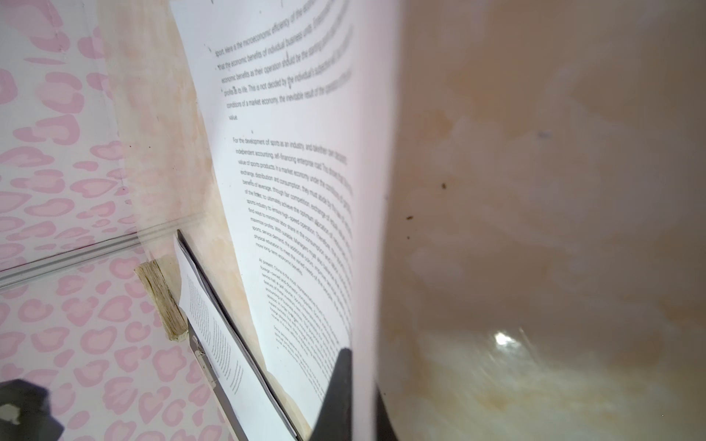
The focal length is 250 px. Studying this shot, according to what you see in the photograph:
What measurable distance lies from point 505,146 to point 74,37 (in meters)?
0.54

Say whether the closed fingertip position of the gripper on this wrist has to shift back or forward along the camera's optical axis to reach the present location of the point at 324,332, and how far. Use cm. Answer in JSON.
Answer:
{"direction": "forward", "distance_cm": 6.6}

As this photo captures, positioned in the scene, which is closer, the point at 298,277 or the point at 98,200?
the point at 298,277

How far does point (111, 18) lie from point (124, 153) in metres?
0.27

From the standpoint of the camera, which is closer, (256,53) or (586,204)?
(586,204)

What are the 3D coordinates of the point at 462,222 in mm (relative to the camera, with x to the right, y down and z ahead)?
(35, 0, 79)

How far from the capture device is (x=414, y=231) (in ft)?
0.30

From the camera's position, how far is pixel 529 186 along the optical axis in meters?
0.06

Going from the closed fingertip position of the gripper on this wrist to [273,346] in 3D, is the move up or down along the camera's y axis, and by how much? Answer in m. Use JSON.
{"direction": "down", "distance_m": 0.059}

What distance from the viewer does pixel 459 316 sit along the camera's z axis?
9.0 cm

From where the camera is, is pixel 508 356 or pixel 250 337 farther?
pixel 250 337

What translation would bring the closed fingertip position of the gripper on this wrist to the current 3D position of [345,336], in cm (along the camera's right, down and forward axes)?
(-0.2, 1.3, 5.0)

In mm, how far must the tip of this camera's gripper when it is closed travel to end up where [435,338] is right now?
36

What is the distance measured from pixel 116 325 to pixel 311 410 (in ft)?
2.70

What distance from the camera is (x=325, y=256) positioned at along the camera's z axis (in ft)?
0.44

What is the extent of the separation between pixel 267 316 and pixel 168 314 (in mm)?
555

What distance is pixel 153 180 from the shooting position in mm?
362

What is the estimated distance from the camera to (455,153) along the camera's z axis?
0.07m

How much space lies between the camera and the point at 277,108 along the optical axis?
12.3 cm

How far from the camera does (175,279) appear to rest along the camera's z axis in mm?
516

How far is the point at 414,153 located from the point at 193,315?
0.50 meters

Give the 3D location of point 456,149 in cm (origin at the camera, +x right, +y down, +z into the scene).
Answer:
(3.1, -2.0, 7.3)

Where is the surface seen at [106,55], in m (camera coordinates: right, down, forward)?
(-0.320, -0.204, 0.323)

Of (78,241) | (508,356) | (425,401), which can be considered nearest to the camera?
(508,356)

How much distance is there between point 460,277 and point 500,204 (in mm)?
27

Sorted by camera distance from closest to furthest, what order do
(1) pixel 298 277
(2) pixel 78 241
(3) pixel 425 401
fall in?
(3) pixel 425 401
(1) pixel 298 277
(2) pixel 78 241

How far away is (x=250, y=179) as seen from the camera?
0.16m
